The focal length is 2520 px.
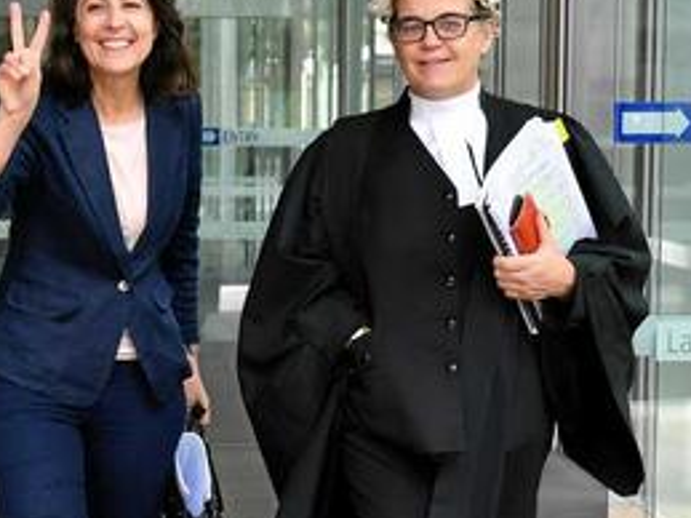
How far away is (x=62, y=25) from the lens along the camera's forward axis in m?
5.03

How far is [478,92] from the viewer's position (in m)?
4.64

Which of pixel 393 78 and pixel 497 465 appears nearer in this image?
pixel 497 465

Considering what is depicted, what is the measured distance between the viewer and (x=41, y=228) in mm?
4979

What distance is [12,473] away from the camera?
4.87 m

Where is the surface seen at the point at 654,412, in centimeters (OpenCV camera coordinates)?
(70, 35, 576)

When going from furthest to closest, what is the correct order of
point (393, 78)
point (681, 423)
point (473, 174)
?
point (393, 78)
point (681, 423)
point (473, 174)

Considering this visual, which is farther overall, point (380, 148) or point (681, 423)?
point (681, 423)

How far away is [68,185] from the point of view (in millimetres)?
4927

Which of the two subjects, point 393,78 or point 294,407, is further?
point 393,78

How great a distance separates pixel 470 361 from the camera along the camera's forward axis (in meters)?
4.48

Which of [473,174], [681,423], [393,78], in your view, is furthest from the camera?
[393,78]

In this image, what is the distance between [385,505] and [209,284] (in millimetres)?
10513

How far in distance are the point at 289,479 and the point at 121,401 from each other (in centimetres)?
53

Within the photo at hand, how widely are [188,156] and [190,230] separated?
17 centimetres

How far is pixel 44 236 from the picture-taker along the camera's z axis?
4.97 m

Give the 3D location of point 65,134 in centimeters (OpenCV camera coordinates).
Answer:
(-55, -25, 495)

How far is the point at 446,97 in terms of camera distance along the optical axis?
14.9 ft

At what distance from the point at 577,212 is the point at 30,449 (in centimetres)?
117

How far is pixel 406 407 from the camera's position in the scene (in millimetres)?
4422

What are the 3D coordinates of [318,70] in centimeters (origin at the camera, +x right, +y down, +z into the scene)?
(-16, -113, 1518)

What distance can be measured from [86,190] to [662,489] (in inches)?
64.2

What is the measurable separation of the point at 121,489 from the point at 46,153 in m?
0.69
